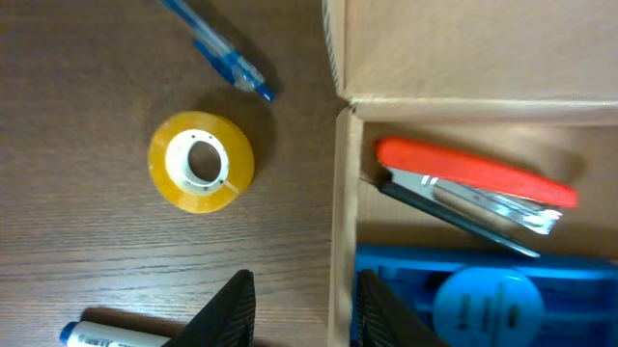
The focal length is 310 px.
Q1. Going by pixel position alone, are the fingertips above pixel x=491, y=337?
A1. yes

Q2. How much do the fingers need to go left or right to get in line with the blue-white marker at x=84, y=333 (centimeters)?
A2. left: 14.2 cm

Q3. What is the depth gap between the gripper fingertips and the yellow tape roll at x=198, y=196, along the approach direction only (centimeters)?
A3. 7.8 cm

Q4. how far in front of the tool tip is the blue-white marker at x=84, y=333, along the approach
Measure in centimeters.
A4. 6.0 cm

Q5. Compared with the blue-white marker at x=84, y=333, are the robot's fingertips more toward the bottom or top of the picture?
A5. top

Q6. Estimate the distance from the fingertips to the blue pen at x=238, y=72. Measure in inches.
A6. 4.8 in

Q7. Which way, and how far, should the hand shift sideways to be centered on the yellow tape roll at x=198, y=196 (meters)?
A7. left: 0.060 m

